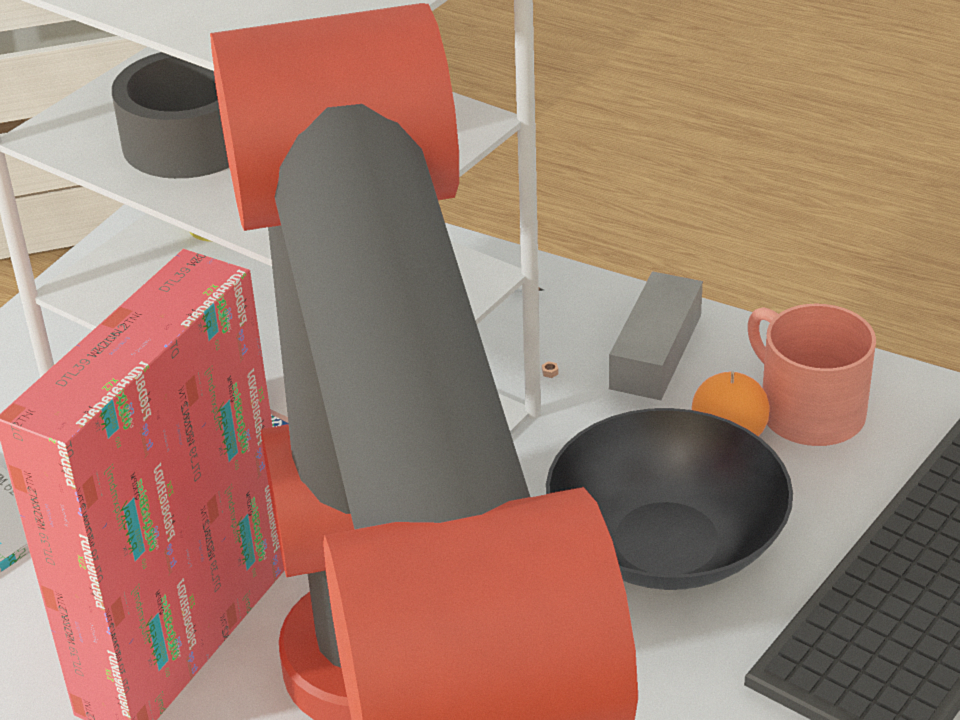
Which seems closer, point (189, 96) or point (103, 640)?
point (103, 640)

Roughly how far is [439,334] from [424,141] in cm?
12.9

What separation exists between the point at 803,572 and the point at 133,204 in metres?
0.552

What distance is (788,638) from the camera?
130.0 centimetres

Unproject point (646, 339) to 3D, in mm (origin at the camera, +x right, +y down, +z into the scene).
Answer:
(137, -17, 1527)

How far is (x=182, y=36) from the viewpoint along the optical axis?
1.166m

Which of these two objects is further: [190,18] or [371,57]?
[190,18]

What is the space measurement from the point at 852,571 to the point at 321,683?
393 mm

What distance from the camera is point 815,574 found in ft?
4.481

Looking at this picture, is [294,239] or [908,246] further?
[908,246]

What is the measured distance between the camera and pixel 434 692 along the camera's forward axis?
2.245 feet

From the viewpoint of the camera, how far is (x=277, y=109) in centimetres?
85.5

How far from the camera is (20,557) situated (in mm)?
1407

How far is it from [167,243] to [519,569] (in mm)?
837

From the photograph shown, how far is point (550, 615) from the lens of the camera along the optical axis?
2.266ft

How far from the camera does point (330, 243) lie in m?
0.816

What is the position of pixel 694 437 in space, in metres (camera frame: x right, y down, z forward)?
(0.165, 0.060, 1.431)

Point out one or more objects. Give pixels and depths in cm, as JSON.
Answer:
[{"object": "block", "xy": [655, 335], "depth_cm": 153.0}]
